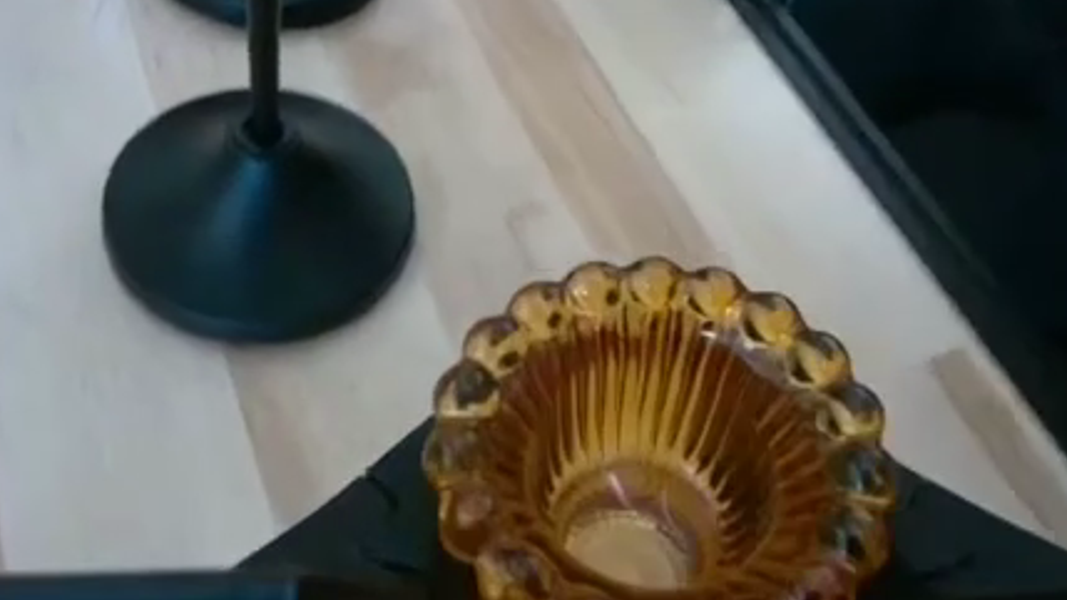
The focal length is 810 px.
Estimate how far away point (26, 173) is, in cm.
19.2
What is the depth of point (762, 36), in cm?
30.4
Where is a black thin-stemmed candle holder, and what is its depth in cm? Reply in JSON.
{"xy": [257, 210], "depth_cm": 17.8}
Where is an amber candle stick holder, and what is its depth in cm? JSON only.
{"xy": [655, 459], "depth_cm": 8.3}
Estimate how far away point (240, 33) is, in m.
0.240
